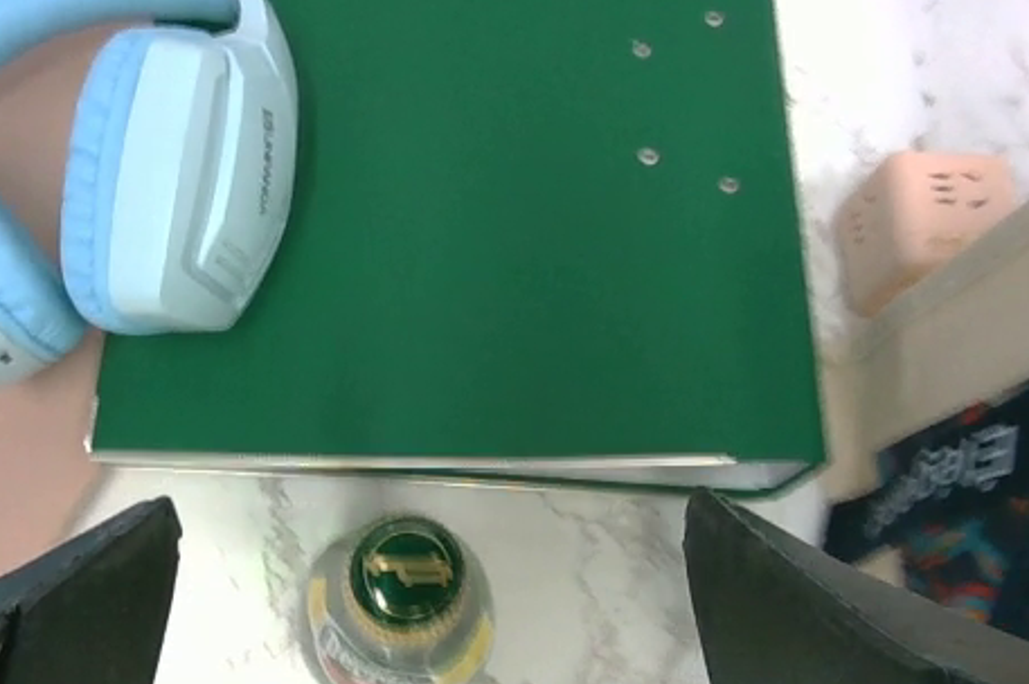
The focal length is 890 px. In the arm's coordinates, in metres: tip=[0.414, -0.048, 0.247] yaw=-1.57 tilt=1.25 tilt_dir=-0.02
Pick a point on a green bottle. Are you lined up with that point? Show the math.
Green bottle: at (399, 608)
Where the gripper would land if it went straight down: (417, 566)
Gap right in the picture ≈ -0.004 m
Gap up in the picture ≈ -0.008 m
Picture right, in the arm's axes = (cos(yaw), sin(yaw)) = (cos(-1.57), sin(-1.57)) = (0.001, -1.000)
Picture up, in the arm's axes = (-sin(yaw), cos(yaw)) = (1.000, 0.001)
Move = gap right · picture right + gap up · picture up = -0.004 · (0.001, -1.000) + (-0.008) · (1.000, 0.001) = (-0.008, 0.004) m
Target = tip + move = (0.414, -0.048) + (-0.008, 0.004) = (0.406, -0.044) m
Distance to move = √((-0.008)² + 0.004²) = 0.009 m
Lined up (within 0.02 m)? 0.009 < 0.02, so yes
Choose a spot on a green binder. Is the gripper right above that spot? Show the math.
Green binder: at (446, 163)
Where the gripper would land if it went straight down: (417, 566)
Gap right in the picture ≈ 0.017 m
Gap up in the picture ≈ 0.197 m
Picture right, in the arm's axes = (cos(yaw), sin(yaw)) = (cos(-1.57), sin(-1.57)) = (0.001, -1.000)
Picture up, in the arm's axes = (-sin(yaw), cos(yaw)) = (1.000, 0.001)
Move = gap right · picture right + gap up · picture up = 0.017 · (0.001, -1.000) + 0.197 · (1.000, 0.001) = (0.197, -0.017) m
Target = tip + move = (0.414, -0.048) + (0.197, -0.017) = (0.611, -0.065) m
Distance to move = √(0.197² + (-0.017)²) = 0.198 m
Lined up (within 0.02 m)? 0.198 ≥ 0.02, so no
